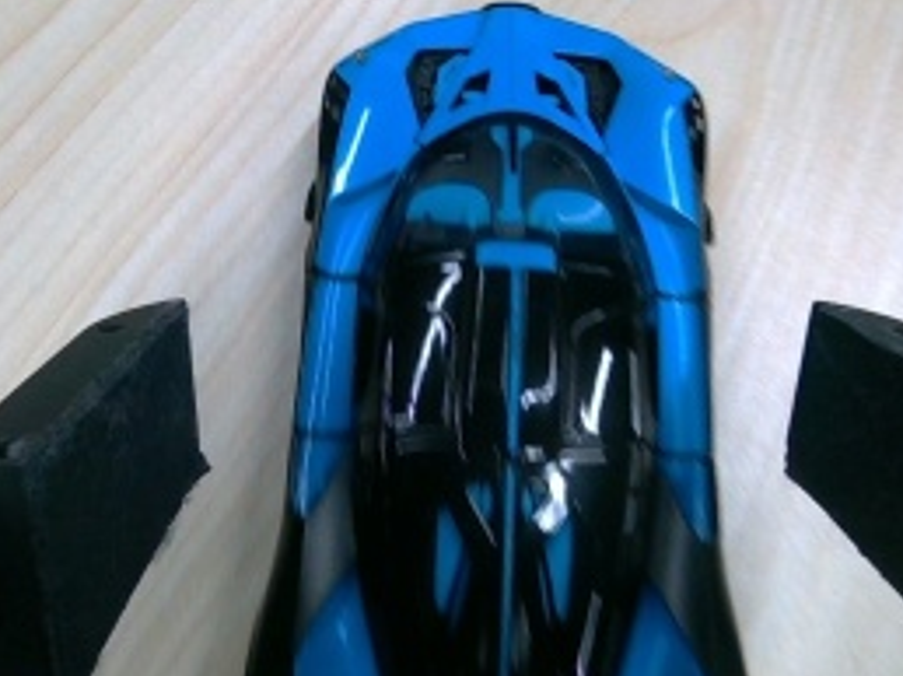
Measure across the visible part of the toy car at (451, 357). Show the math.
Physical size ≈ 6.1 cm
Opposite edges: (302, 357), (705, 357)
Apparent size = 705 − 302 = 403 px
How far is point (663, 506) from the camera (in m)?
0.11
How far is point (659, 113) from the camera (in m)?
0.13
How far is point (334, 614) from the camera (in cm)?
10.2
